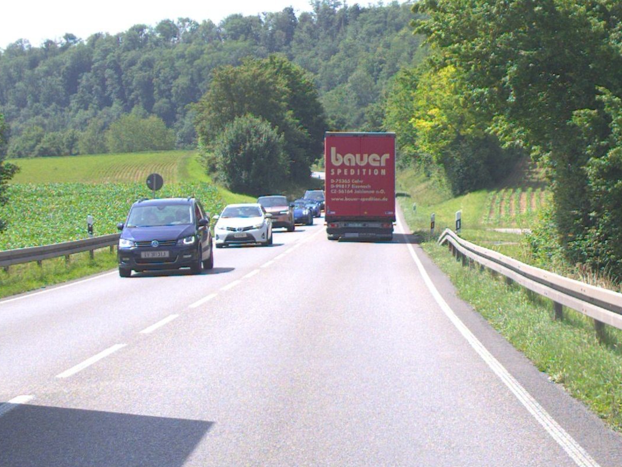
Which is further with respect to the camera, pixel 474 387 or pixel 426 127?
pixel 426 127

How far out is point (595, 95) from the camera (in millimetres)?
44936

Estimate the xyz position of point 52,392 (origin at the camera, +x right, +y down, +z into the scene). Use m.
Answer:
(-2.08, 1.26, 16.16)

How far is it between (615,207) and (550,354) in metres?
25.5

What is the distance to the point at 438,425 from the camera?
45.4ft

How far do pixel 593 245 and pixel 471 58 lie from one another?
5.59m

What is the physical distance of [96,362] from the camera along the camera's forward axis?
18.8 m

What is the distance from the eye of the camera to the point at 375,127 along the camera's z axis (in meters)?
71.8

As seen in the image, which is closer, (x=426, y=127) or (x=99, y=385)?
(x=99, y=385)

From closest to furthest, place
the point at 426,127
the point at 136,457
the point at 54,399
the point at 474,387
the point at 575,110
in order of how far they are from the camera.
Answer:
the point at 136,457, the point at 54,399, the point at 474,387, the point at 575,110, the point at 426,127

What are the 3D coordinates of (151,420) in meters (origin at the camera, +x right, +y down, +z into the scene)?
(-1.11, 1.30, 14.00)

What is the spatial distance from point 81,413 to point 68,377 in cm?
285

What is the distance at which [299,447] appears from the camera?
12475mm

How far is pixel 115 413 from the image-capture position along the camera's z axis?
14487 millimetres

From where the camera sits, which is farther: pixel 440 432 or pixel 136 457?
pixel 440 432

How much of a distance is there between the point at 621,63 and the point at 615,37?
2.81 feet

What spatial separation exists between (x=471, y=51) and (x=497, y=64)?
772mm

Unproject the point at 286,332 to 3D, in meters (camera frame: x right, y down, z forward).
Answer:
(-0.29, 1.16, 23.66)

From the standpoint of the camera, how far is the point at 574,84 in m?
48.5

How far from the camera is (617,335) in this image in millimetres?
19165

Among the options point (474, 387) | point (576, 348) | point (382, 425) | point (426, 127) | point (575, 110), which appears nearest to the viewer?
point (382, 425)

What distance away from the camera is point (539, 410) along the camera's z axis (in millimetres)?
14863

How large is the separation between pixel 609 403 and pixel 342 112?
5701 cm
